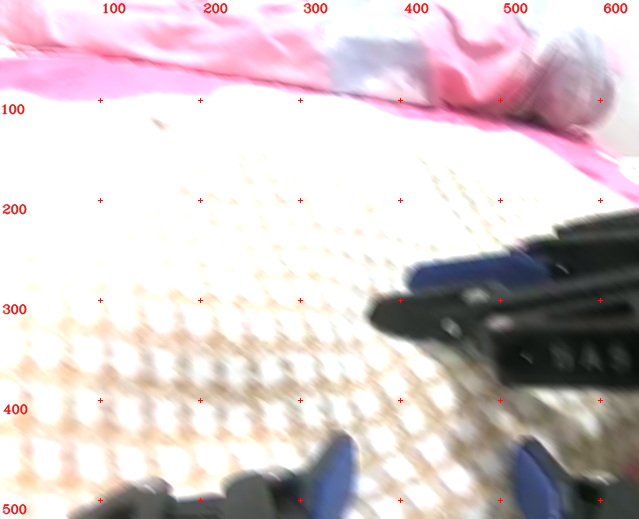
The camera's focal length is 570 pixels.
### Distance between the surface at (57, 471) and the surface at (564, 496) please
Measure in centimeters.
11.3 centimetres.

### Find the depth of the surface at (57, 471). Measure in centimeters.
12.0 centimetres.

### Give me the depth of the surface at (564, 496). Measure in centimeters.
9.3 centimetres.

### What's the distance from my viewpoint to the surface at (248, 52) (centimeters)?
66.1 centimetres.

